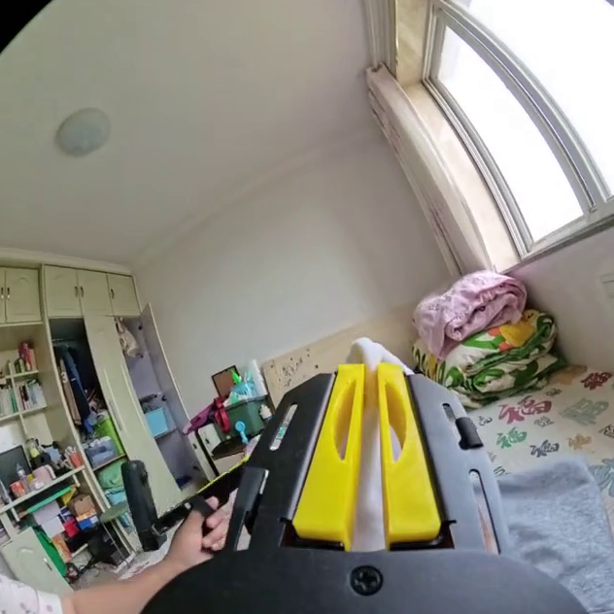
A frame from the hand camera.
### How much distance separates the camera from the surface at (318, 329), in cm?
325.6 cm

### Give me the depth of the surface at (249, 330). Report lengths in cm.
353.1 cm

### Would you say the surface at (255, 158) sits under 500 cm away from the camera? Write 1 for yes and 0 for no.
1

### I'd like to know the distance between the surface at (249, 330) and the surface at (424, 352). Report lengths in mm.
2202 mm

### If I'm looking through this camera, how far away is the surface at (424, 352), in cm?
219.4 cm

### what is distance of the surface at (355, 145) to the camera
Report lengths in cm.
327.8 cm

